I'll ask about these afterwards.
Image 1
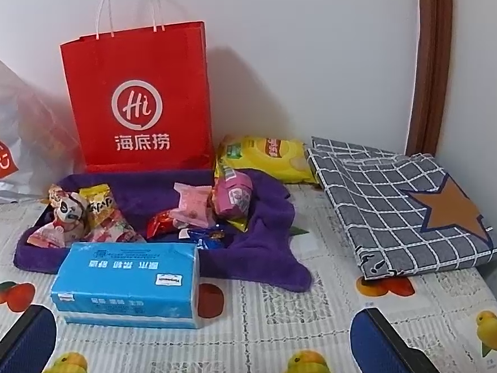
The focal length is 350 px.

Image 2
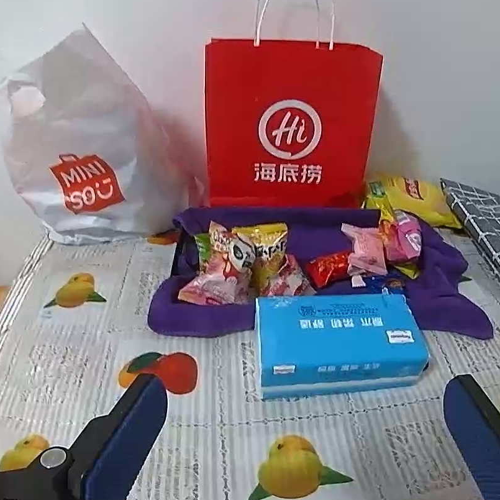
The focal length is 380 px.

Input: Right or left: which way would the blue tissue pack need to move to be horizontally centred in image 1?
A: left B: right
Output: B: right
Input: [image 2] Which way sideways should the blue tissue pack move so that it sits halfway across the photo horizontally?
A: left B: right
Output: A: left
